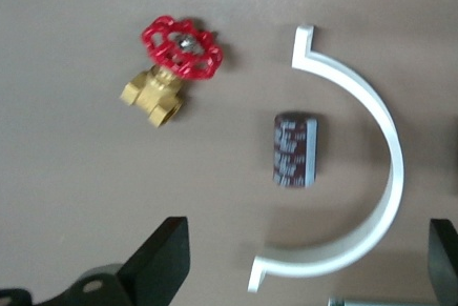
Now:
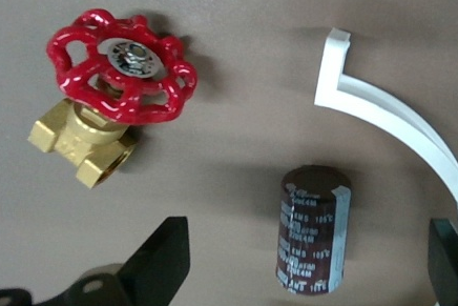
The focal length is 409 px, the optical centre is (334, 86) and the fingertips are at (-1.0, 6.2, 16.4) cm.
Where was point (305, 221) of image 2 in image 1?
[289, 138]
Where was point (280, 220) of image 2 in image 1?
[274, 141]
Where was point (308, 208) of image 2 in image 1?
[290, 130]
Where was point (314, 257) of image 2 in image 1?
[295, 161]
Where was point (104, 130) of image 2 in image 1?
[167, 88]
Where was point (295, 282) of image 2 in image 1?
[284, 179]
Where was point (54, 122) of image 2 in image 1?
[136, 85]
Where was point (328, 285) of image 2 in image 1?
[304, 181]
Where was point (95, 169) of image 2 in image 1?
[160, 114]
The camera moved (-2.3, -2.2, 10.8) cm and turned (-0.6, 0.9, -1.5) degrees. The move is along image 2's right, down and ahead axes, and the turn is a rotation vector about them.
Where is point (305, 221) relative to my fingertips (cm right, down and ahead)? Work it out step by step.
In image 1: (289, 138)
Lens distortion: small
Without the rotation = (289, 138) rotated by (0.6, -0.9, 1.5) degrees = (281, 132)
Disparity in y = 132 − 221 = -89 px
Pixels from centre = 132 − 86 = 46 px
Depth = (focal length × move down − pixels from centre × move ahead) ÷ disparity = (409 × (-2.2) − 46 × 10.8) ÷ (-89) = (-899.8 − 496.8) ÷ (-89) = -1396.6 ÷ (-89) = 15.7 cm
Right of the camera = (x − centre x) × depth ÷ focal length = (305 − 334) × 15.7 ÷ 409 = -1.1 cm
Down from the camera = (y − centre y) × depth ÷ focal length = (221 − 86) × 15.7 ÷ 409 = 5.2 cm
From the fingertips = (right, down, depth) − fingertips = (-1.1, 5.2, 15.7) − (-1.0, 6.2, 16.4) = (-0.1, -1.0, -0.7) cm
Would closing now pinch that exact spot? maybe
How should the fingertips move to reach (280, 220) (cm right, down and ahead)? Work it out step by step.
In image 1: (274, 141)
Lens distortion: small
Without the rotation = (274, 141) rotated by (0.6, -0.9, 1.5) degrees = (266, 135)
Disparity in y = 135 − 220 = -85 px
Pixels from centre = 135 − 86 = 49 px
Depth = (focal length × move down − pixels from centre × move ahead) ÷ disparity = (409 × (-2.2) − 49 × 10.8) ÷ (-85) = (-899.8 − 529.2) ÷ (-85) = -1429 ÷ (-85) = 16.8 cm
Right of the camera = (x − centre x) × depth ÷ focal length = (280 − 334) × 16.8 ÷ 409 = -2.2 cm
Down from the camera = (y − centre y) × depth ÷ focal length = (220 − 86) × 16.8 ÷ 409 = 5.5 cm
From the fingertips = (right, down, depth) − fingertips = (-2.2, 5.5, 16.8) − (-1.0, 6.2, 16.4) = (-1.2, -0.7, 0.4) cm
Would closing now pinch that exact spot? yes
